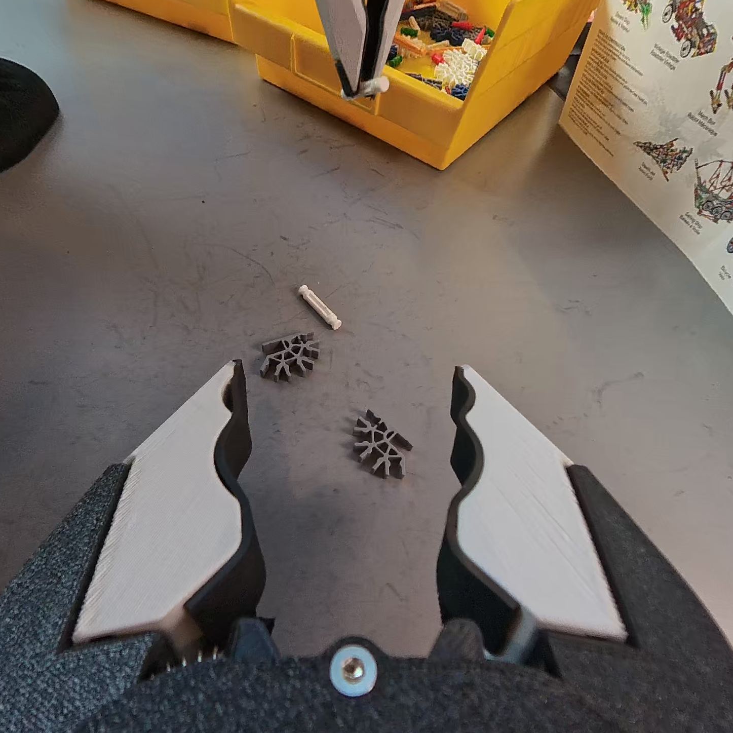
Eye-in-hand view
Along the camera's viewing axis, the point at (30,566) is 6 centimeters out.
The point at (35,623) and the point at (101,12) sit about 54 centimeters from each other.
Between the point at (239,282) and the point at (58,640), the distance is 21 centimeters.
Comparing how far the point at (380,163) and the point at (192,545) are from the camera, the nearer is the point at (192,545).
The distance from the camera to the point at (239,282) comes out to 24 centimeters.
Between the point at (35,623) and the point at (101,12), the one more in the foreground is the point at (35,623).
